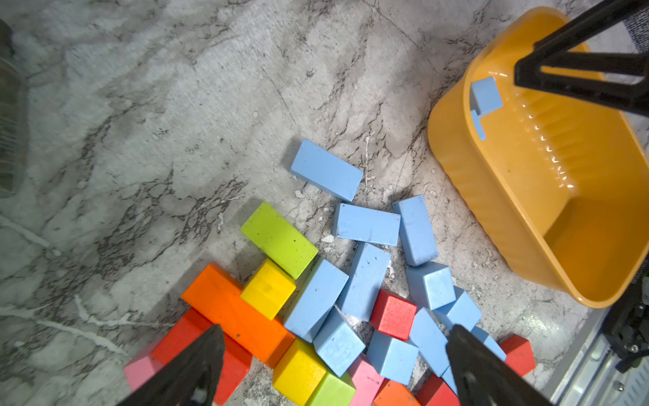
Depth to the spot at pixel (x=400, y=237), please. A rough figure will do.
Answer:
roughly 0.22 metres
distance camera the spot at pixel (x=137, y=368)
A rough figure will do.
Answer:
roughly 0.14 metres
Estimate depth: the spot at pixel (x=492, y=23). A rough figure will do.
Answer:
roughly 0.26 metres
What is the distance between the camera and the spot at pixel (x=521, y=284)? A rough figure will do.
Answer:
roughly 0.26 metres
